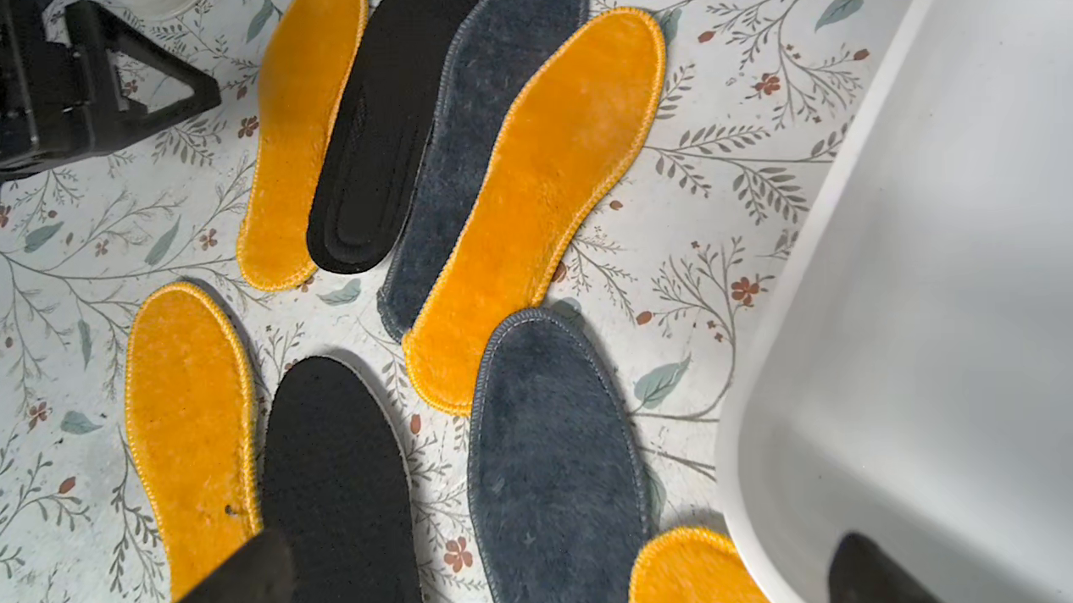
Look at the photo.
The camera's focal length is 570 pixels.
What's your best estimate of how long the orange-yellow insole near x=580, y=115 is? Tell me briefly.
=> It's about 235 mm long.
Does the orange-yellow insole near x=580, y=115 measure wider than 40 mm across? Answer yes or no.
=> yes
